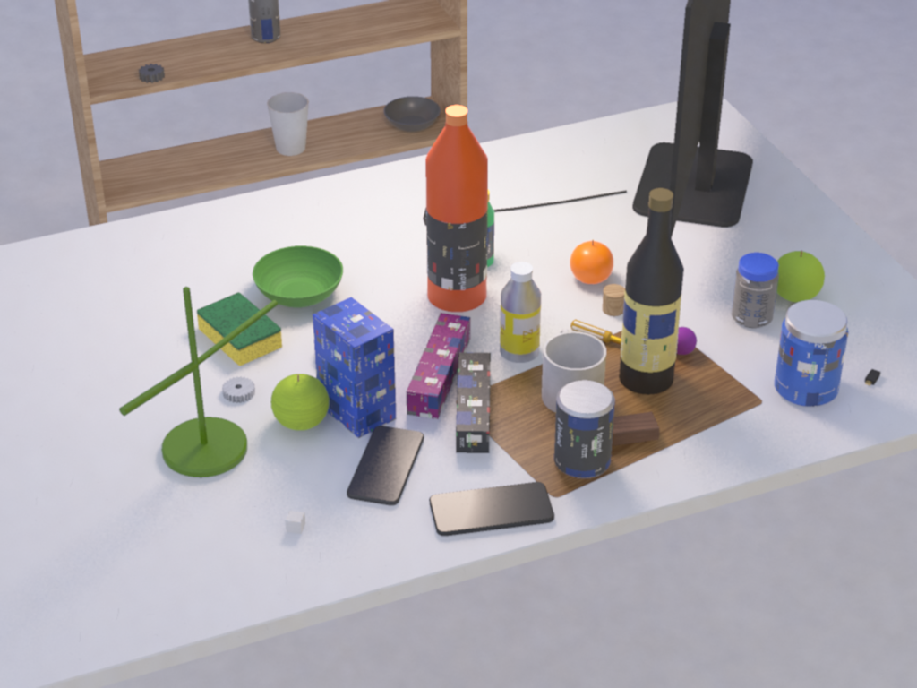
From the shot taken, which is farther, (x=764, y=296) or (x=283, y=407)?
(x=764, y=296)

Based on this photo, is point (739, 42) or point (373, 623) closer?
point (373, 623)

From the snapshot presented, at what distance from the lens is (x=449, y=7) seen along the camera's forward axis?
365.7 cm

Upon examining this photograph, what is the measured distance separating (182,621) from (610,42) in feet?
9.553

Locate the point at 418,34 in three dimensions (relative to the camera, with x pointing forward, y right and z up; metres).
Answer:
(3.608, -0.082, 0.634)

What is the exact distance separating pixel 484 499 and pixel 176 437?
42.1 centimetres

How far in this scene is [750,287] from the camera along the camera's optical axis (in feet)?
8.166

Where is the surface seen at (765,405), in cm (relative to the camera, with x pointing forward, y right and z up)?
(239.9, 41.8, -8.4)

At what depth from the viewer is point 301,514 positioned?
219.9cm

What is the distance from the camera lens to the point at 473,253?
2512 mm

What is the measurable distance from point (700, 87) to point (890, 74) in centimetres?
204.7

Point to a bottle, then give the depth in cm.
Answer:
[652, 305], 232.3 cm

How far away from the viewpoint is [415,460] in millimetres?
2302

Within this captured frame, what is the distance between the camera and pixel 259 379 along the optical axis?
8.021 ft

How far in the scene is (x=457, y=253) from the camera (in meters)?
2.504

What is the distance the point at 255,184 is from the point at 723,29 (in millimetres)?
1691

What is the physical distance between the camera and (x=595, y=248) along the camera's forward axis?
8.504 ft

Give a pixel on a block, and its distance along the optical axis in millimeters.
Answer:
(635,428), 2325 millimeters

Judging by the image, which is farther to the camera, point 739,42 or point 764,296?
point 739,42
